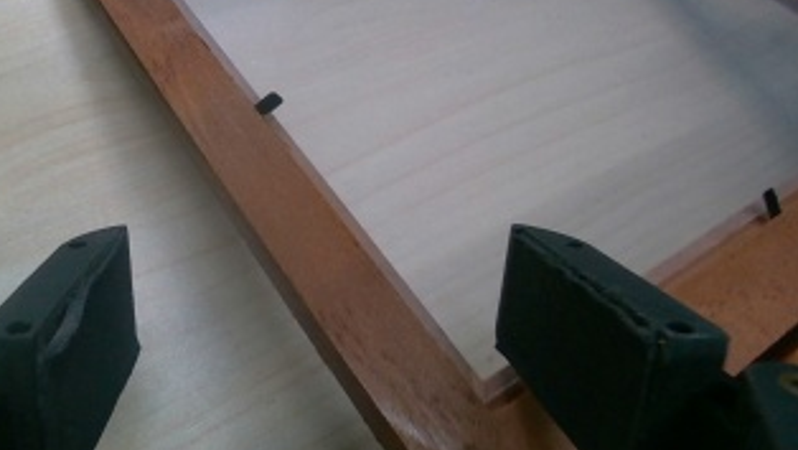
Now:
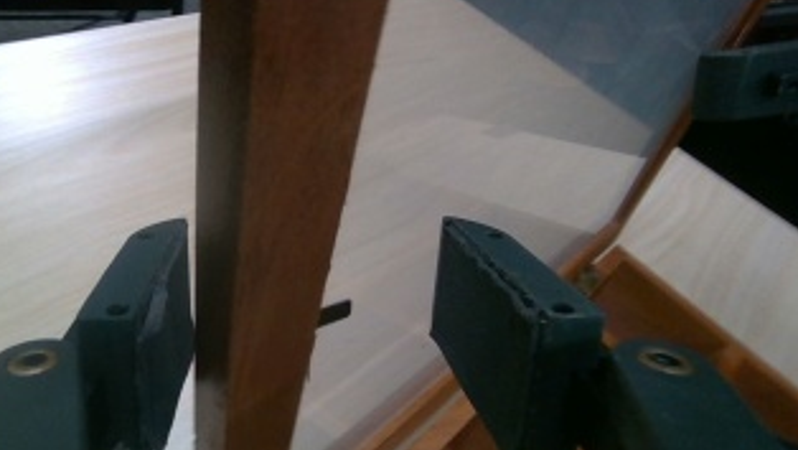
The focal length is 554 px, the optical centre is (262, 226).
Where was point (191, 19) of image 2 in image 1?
out of view
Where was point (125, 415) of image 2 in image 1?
on the gripper
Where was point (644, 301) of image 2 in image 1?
out of view
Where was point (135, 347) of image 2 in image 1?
on the gripper
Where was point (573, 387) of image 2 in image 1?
on the gripper
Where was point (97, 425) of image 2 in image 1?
on the gripper
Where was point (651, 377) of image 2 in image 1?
on the gripper
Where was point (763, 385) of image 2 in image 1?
out of view
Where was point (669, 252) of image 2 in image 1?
out of view
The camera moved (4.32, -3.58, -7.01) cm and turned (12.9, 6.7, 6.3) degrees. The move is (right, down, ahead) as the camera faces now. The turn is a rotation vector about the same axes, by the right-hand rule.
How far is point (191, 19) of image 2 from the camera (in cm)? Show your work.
In image 1: out of view, so can't triangulate
Depth ≈ 42.0 cm
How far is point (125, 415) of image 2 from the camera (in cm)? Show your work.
In image 1: it moves with the camera, so can't triangulate
Depth ≈ 7.4 cm
